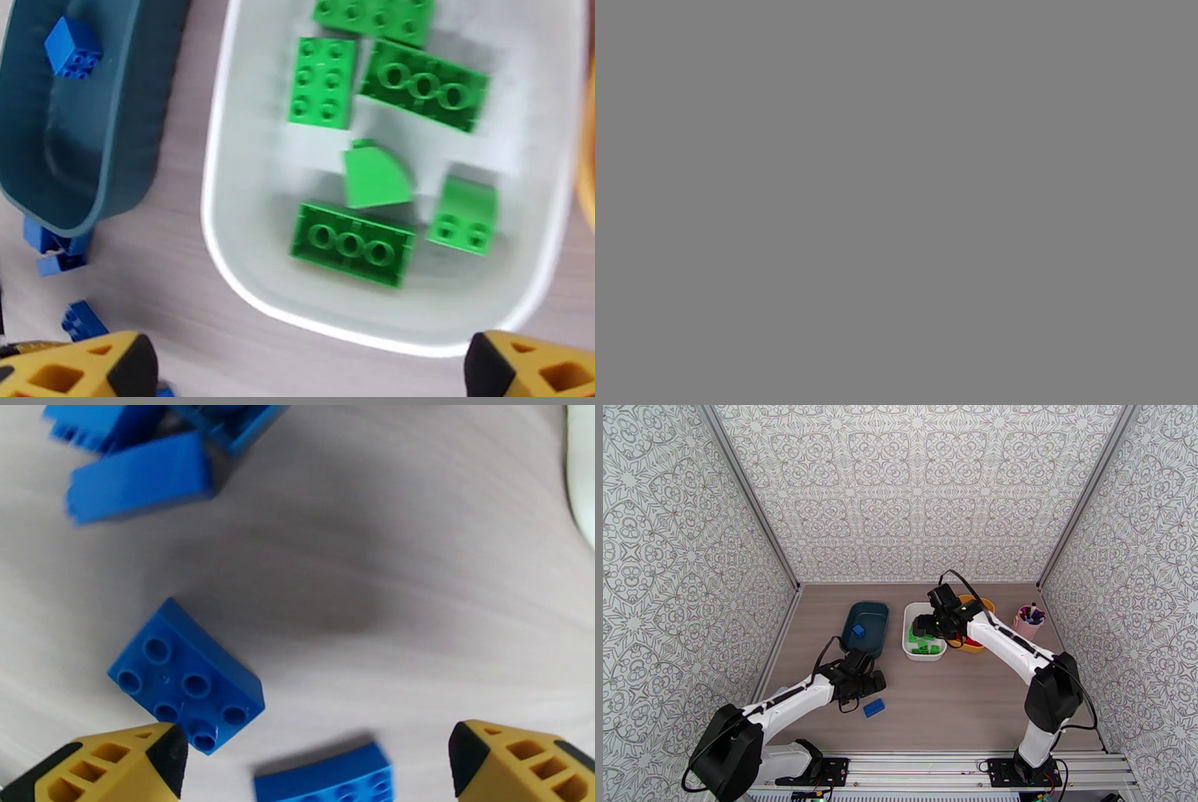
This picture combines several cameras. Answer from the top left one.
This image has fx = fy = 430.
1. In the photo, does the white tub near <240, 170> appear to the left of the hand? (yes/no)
Yes
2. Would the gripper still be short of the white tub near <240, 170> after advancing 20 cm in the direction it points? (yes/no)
No
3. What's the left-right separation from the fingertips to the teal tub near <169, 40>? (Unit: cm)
Left: 9.8 cm
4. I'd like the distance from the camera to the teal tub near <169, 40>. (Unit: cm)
25.7 cm
